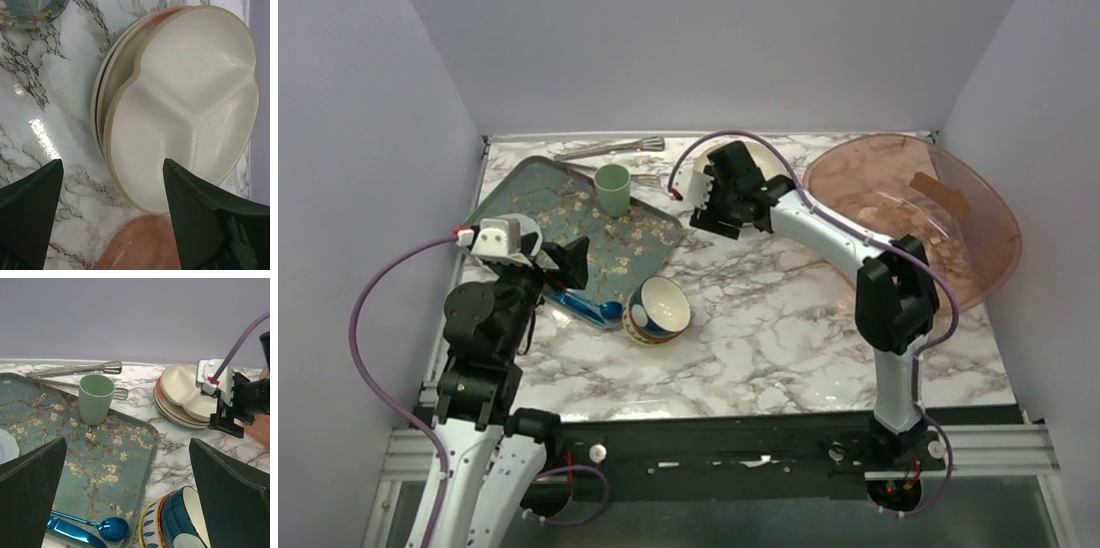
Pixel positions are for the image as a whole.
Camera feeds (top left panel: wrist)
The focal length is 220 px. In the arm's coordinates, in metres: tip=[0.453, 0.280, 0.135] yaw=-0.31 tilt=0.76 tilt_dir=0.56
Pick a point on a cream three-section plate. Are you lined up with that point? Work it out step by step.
Cream three-section plate: at (194, 99)
Going straight down, the gripper lands at: (60, 125)
Error right in the image ~ 0.125 m
Error up in the image ~ 0.025 m
Image right, in the arm's axes = (cos(yaw), sin(yaw)) = (cos(-0.31), sin(-0.31)) = (0.952, -0.305)
Image up, in the arm's axes = (-sin(yaw), cos(yaw)) = (0.305, 0.952)
Move = error right * image right + error up * image up = 0.125 * (0.952, -0.305) + 0.025 * (0.305, 0.952) = (0.127, -0.014) m
Target = tip + move = (0.453, 0.280) + (0.127, -0.014) = (0.580, 0.266) m
Distance to move = sqrt(0.127**2 + (-0.014)**2) = 0.128 m
Lined up (within 0.02 m)? 0.128 >= 0.02, so no
